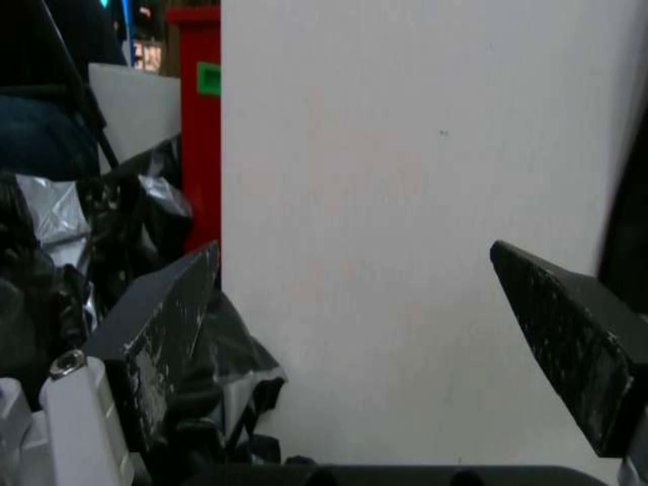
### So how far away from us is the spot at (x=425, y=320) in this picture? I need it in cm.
41.9 cm

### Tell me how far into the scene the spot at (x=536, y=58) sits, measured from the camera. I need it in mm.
327 mm

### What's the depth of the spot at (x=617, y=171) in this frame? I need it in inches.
13.1 in

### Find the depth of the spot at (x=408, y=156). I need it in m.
0.380 m

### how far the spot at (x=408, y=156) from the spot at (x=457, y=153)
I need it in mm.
53 mm

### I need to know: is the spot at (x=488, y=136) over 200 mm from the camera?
yes

